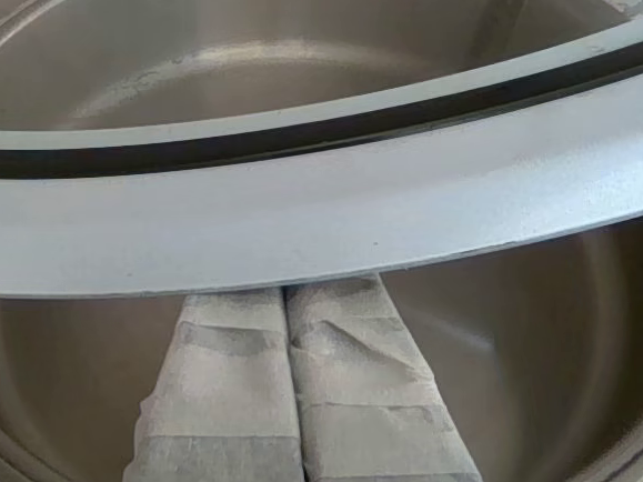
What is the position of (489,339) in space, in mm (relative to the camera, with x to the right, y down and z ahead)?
(75, 45, 348)

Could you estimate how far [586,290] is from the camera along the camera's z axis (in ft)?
1.098

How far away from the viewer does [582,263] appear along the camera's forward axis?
1.109 feet

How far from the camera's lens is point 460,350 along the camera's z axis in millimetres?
342

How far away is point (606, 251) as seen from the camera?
1.090 feet

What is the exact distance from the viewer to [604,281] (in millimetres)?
329

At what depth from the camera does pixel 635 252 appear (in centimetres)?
31.6

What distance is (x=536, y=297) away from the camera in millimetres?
347

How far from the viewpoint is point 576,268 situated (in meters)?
0.340

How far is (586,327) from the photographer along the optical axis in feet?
1.058
